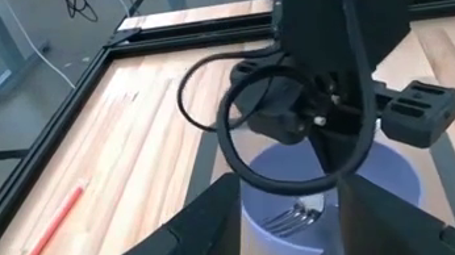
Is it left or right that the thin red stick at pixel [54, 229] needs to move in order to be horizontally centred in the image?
right
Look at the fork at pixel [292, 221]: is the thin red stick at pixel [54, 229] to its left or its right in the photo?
left
